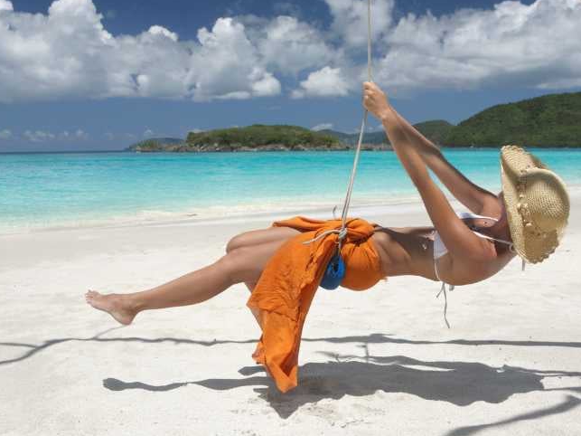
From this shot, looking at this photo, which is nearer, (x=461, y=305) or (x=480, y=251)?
(x=480, y=251)

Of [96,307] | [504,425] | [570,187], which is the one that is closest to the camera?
[504,425]

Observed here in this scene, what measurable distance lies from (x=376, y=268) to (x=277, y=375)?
655 mm

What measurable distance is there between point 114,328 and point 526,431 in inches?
105

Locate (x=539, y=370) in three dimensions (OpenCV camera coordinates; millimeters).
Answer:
(1338, 817, 3209)

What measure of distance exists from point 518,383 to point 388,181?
20493 millimetres

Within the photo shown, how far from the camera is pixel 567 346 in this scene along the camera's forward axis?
3.57 m

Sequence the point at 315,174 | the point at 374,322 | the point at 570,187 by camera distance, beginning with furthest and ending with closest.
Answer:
the point at 315,174, the point at 570,187, the point at 374,322

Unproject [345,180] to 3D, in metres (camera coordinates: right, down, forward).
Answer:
(2.37, -1.61, 25.67)

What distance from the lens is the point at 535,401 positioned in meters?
2.74

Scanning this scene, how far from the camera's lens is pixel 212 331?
3983mm

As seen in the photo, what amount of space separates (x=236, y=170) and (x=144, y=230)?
25.7m

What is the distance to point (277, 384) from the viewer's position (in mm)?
2590

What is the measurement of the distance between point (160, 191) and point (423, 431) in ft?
58.4

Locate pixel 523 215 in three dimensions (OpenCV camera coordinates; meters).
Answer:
(1.02, -0.01, 2.60)

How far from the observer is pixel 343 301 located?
473 centimetres

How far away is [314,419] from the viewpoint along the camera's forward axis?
101 inches

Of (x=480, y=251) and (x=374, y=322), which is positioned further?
(x=374, y=322)

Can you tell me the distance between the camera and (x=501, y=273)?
5.54 m

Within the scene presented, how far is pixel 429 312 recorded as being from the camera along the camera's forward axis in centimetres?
436

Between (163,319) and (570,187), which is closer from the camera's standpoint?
(163,319)

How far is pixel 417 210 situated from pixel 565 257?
5694 millimetres

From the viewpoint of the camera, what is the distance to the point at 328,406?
2.71 meters
